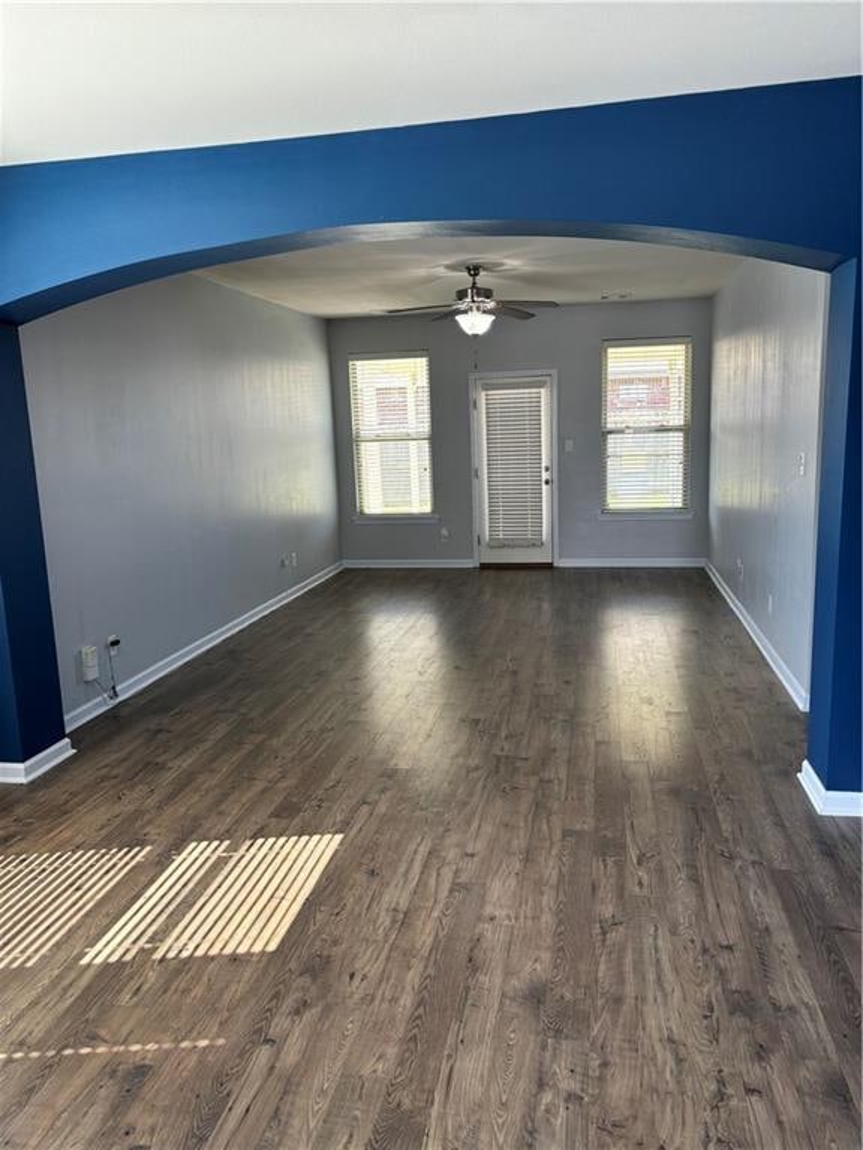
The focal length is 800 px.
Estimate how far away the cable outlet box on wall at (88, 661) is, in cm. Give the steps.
Opposite edges: (88, 644), (90, 684)
Actual size ~ 21.0 cm
Apparent size = sqrt((90 - 88)**2 + (684 - 644)**2) = 40 px
Depth = focal length * actual size / apparent size = 800 * 21.0 / 40 = 420.0 cm
